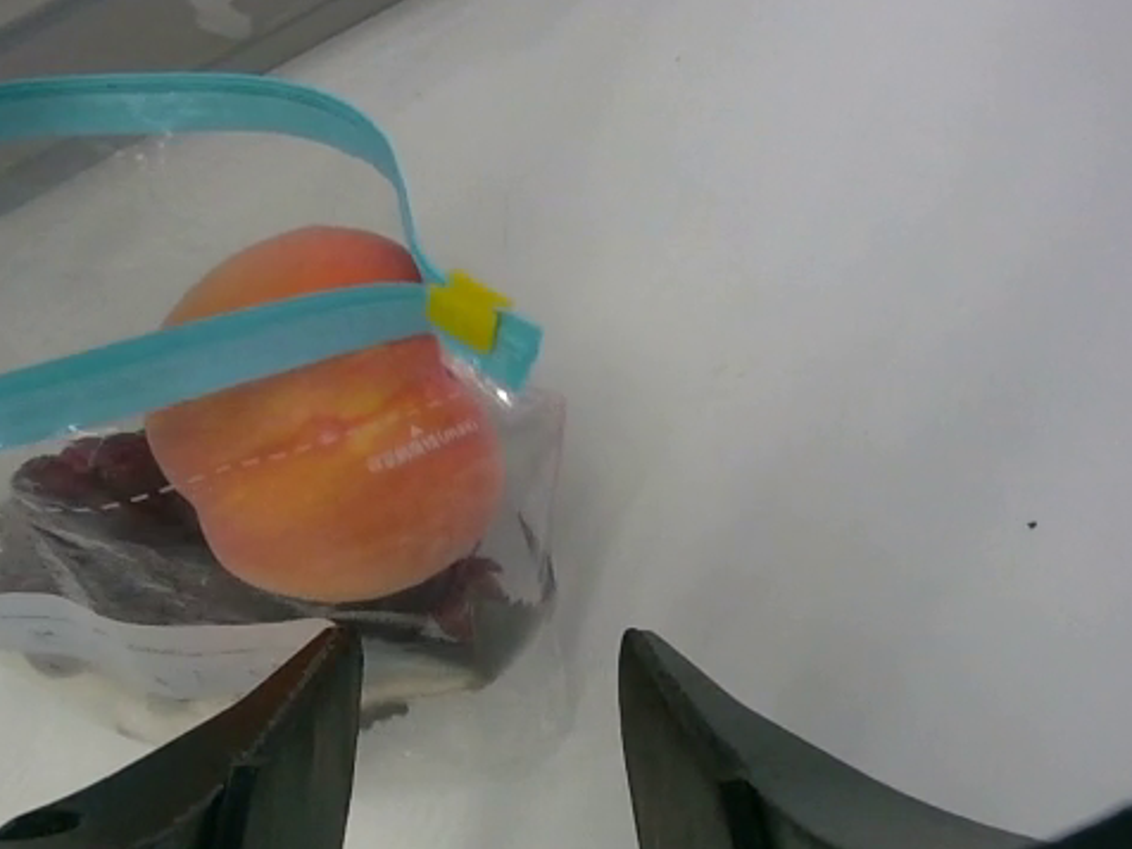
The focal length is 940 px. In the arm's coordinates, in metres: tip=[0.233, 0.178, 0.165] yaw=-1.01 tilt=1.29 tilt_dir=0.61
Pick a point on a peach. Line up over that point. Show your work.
Peach: at (341, 479)
Going straight down, the gripper lands at: (577, 788)
Error right in the image ≈ -0.030 m
Error up in the image ≈ 0.037 m
Image right, in the arm's axes = (cos(yaw), sin(yaw)) = (cos(-1.01), sin(-1.01)) = (0.532, -0.847)
Image up, in the arm's axes = (-sin(yaw), cos(yaw)) = (0.847, 0.532)
Move = error right × image right + error up × image up = -0.030 × (0.532, -0.847) + 0.037 × (0.847, 0.532) = (0.015, 0.045) m
Goal = tip + move = (0.233, 0.178) + (0.015, 0.045) = (0.248, 0.223) m
Length of the move = √(0.015² + 0.045²) = 0.047 m
Already lined up (within 0.02 m)? 0.047 ≥ 0.02, so no
